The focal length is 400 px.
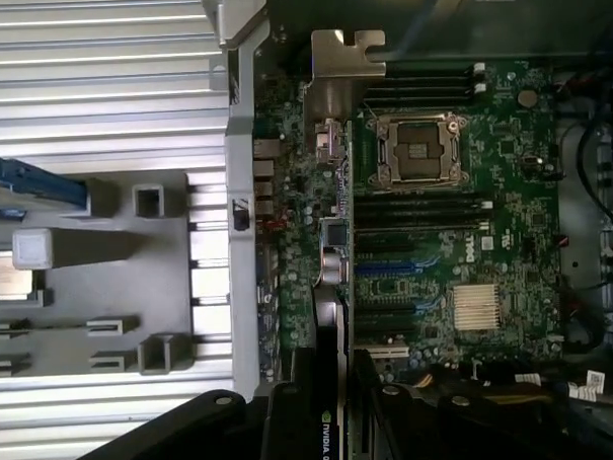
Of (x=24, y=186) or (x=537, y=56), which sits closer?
(x=24, y=186)

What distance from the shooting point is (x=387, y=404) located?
0.341 feet

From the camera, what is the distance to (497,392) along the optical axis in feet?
1.055

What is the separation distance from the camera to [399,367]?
0.390m

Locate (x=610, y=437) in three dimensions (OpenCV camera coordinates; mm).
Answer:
(241, 164, 312)

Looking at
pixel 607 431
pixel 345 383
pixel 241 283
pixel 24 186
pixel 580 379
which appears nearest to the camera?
pixel 345 383

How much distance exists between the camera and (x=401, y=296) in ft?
1.307

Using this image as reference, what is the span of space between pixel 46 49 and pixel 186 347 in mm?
348

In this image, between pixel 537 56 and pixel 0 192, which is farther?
pixel 537 56

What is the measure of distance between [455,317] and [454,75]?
9.48 inches

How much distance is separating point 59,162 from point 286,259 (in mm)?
262

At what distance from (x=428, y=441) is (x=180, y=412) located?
0.059m

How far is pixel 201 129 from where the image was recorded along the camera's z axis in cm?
42.1

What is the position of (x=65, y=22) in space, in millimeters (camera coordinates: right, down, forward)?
(-255, -219, 422)

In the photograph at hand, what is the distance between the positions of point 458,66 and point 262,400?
393 mm

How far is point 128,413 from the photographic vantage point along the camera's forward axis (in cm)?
41.3

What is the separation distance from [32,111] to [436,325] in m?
0.474

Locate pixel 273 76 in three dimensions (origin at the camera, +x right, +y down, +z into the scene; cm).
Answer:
(-3.3, -15.3, 40.2)

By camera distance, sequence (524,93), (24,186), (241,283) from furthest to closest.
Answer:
(524,93) > (24,186) > (241,283)

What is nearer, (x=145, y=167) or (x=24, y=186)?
(x=24, y=186)

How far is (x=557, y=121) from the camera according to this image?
0.412 meters

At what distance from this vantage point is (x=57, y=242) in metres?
0.281

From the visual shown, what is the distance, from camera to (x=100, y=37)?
0.423 meters
